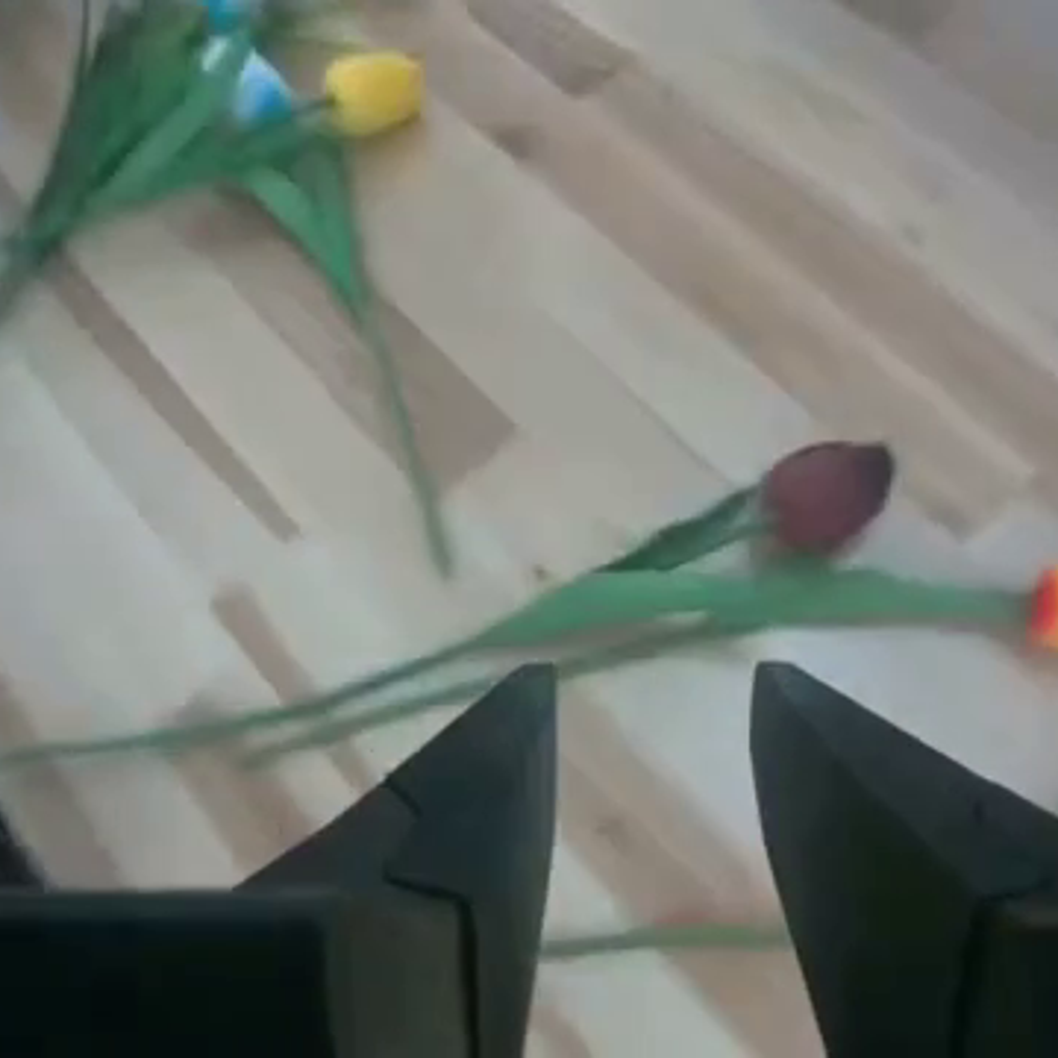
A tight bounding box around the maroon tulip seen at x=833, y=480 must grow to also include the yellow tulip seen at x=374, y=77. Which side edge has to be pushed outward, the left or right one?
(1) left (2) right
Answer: (1)
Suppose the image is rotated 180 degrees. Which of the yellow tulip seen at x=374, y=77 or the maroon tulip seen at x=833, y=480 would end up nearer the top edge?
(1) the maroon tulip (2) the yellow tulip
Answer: (1)
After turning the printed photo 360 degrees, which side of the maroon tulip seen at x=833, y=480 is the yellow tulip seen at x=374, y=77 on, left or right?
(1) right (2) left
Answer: (2)
